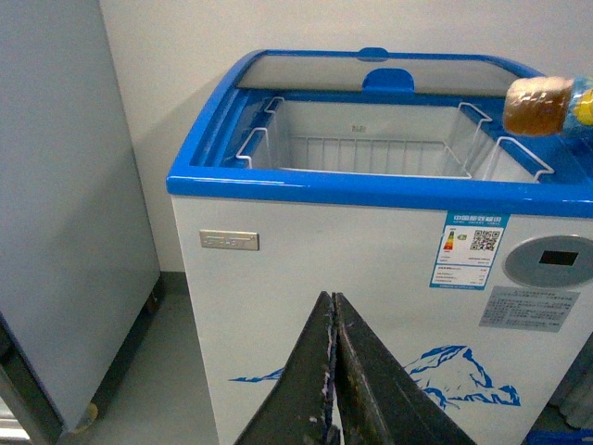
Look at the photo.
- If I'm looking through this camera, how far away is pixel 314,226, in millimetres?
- 388 millimetres or so.
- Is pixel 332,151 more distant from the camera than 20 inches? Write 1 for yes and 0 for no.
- 1
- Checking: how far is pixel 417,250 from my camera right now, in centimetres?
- 39.0 centimetres.
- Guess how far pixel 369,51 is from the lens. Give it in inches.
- About 31.5 inches from the camera.
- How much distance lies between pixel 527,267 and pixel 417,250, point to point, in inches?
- They're about 4.6 inches apart.
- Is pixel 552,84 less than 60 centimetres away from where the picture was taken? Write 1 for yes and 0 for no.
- 1
